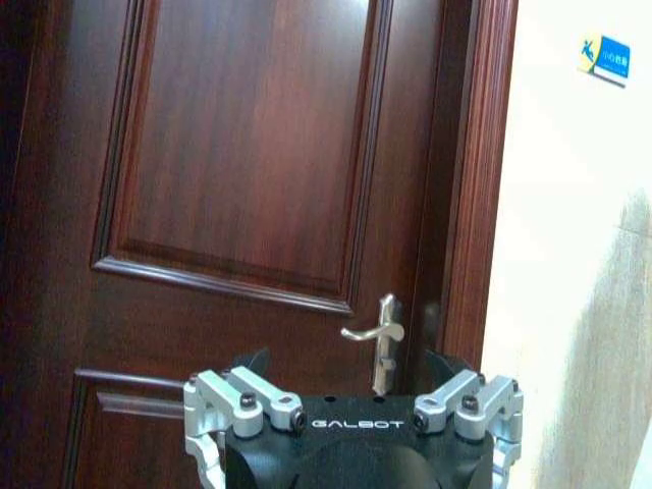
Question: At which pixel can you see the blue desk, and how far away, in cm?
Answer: I can't spot any blue desk.

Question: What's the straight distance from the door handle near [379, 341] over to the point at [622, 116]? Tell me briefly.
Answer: Estimated: 57.2 cm.

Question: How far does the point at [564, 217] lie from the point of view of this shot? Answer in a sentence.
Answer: The point at [564, 217] sits about 60.6 cm away.

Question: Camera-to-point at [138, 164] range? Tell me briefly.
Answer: 54.5 cm from the camera.

